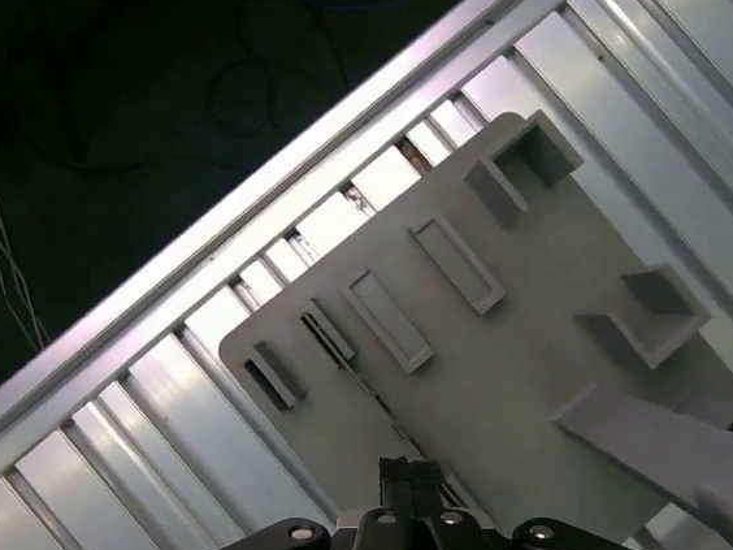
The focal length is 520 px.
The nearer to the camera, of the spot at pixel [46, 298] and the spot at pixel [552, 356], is the spot at pixel [552, 356].
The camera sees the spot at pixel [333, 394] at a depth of 27.1cm.
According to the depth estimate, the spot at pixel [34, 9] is 114.3cm from the camera.
